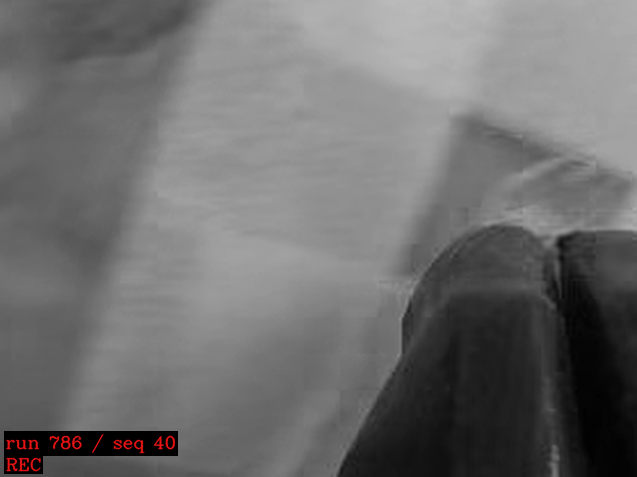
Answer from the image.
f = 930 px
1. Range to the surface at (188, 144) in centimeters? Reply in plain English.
The surface at (188, 144) appears at a camera distance of 10.1 centimeters.
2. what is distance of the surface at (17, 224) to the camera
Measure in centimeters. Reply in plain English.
From the lens, the surface at (17, 224) is about 9.7 centimeters away.
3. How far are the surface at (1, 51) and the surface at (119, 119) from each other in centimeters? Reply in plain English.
The actual distance between the surface at (1, 51) and the surface at (119, 119) is close to 1.3 centimeters.
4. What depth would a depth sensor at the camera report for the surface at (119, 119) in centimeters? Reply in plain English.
The surface at (119, 119) appears at a camera distance of 9.7 centimeters.
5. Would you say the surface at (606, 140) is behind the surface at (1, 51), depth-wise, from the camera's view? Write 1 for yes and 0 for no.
1
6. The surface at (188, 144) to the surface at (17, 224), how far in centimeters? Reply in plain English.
The surface at (188, 144) and the surface at (17, 224) sit about 1.9 centimeters from each other.
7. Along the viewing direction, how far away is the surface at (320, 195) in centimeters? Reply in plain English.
The surface at (320, 195) is at a depth of 10.9 centimeters.
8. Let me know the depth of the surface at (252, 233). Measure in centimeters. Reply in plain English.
Looking through the camera, the surface at (252, 233) is about 10.7 centimeters away.
